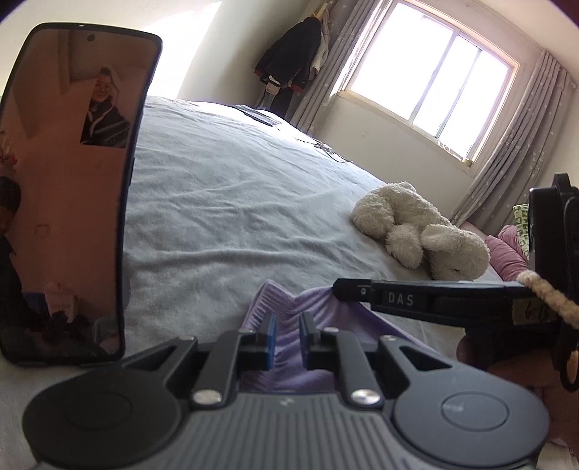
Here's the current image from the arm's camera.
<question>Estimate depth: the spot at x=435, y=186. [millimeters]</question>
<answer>2064 millimeters from the camera.</answer>
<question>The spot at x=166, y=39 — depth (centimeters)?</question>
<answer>About 106.2 centimeters from the camera.</answer>
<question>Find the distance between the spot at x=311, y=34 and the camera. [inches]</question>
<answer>It's 67.0 inches away.</answer>
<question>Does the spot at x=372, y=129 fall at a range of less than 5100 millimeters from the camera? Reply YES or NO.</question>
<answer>YES</answer>
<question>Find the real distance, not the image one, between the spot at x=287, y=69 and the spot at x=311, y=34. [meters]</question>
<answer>Best guess: 0.415 meters.</answer>
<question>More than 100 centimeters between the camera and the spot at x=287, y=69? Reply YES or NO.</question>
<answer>YES</answer>
